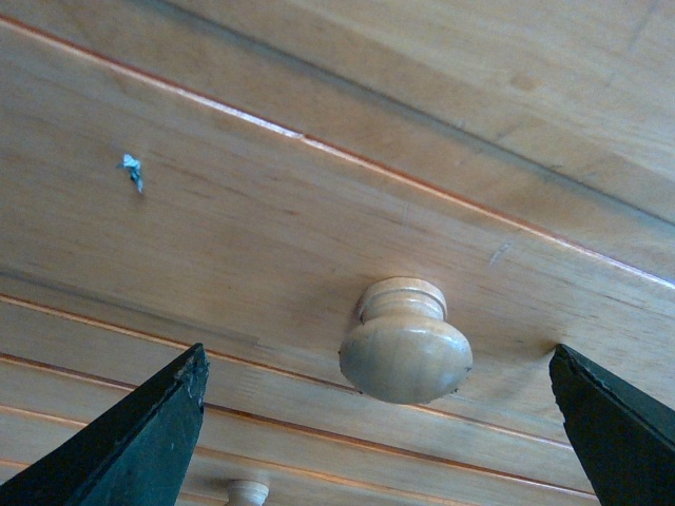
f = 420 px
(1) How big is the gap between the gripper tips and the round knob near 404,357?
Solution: about 2.3cm
